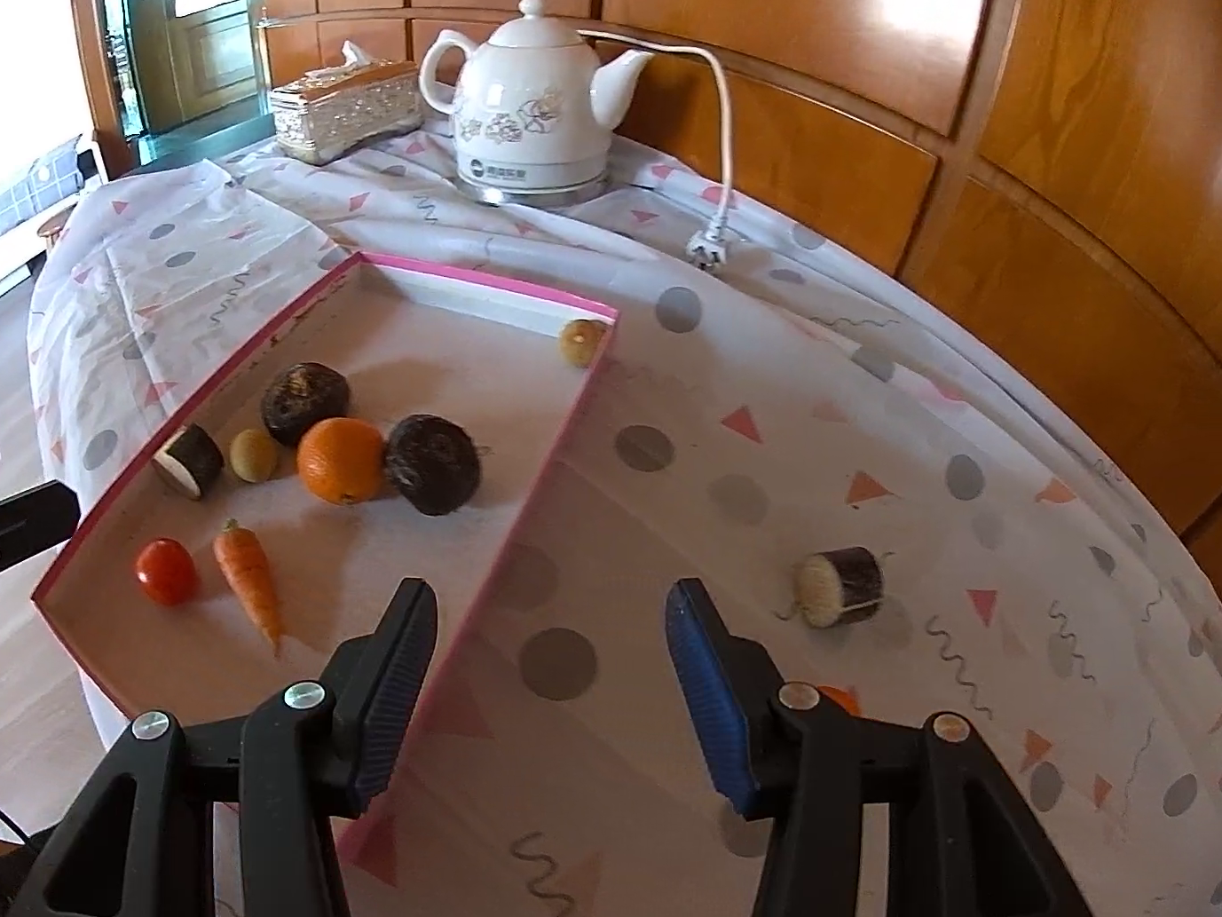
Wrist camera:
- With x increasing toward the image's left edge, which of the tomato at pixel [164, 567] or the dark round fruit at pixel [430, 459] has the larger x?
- The tomato.
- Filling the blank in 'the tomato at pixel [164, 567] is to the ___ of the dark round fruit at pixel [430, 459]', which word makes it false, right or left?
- Right.
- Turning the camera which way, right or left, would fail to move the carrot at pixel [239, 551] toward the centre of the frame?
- Right.
